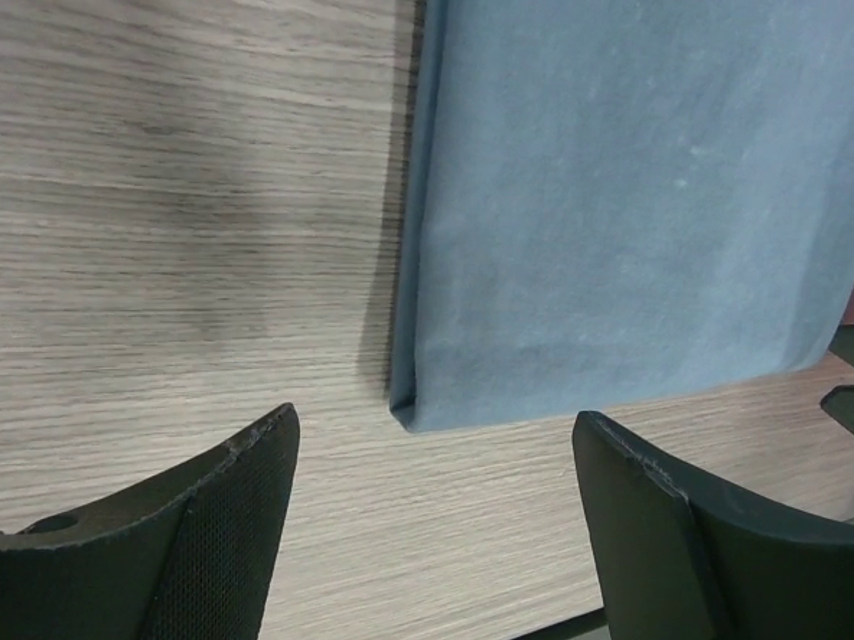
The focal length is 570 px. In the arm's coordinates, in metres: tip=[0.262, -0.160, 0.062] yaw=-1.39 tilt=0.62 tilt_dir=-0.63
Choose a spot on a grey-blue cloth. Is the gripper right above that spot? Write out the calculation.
Grey-blue cloth: at (651, 179)
Where the gripper would land: (372, 344)
Offset right in the picture ≈ 0.093 m
Offset up in the picture ≈ 0.050 m
Picture right, in the arm's axes = (cos(yaw), sin(yaw)) = (cos(-1.39), sin(-1.39)) = (0.180, -0.984)
Picture up, in the arm's axes = (-sin(yaw), cos(yaw)) = (0.984, 0.180)
Move = offset right × picture right + offset up × picture up = 0.093 × (0.180, -0.984) + 0.050 × (0.984, 0.180) = (0.066, -0.083) m
Target = tip + move = (0.262, -0.160) + (0.066, -0.083) = (0.328, -0.243) m
Length of the move = √(0.066² + (-0.083)²) = 0.106 m
Lined up (within 0.02 m)? 0.106 ≥ 0.02, so no
